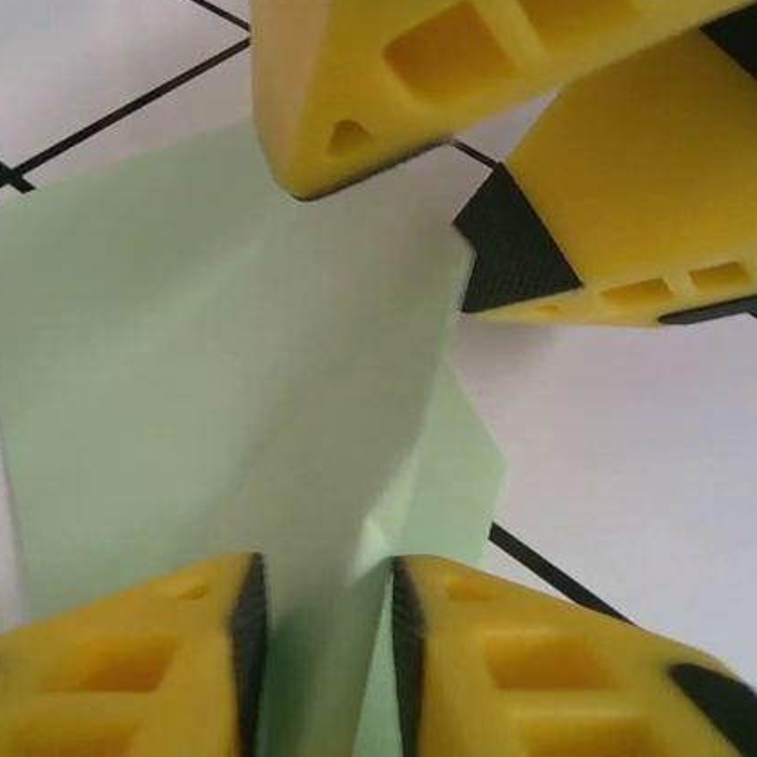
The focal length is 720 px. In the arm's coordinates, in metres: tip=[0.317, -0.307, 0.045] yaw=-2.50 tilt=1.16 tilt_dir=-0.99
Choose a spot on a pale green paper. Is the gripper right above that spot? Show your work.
Pale green paper: at (216, 348)
Going straight down, the gripper lands at: (303, 653)
Offset right in the picture ≈ -0.020 m
Offset up in the picture ≈ 0.061 m
Picture right, in the arm's axes = (cos(yaw), sin(yaw)) = (cos(-2.50), sin(-2.50)) = (-0.801, -0.598)
Picture up, in the arm's axes = (-sin(yaw), cos(yaw)) = (0.598, -0.801)
Move = offset right · picture right + offset up · picture up = -0.020 · (-0.801, -0.598) + 0.061 · (0.598, -0.801) = (0.052, -0.037) m
Target = tip + move = (0.317, -0.307) + (0.052, -0.037) = (0.369, -0.344) m
Length of the move = √(0.052² + (-0.037)²) = 0.064 m
Lined up (within 0.02 m)? 0.064 ≥ 0.02, so no
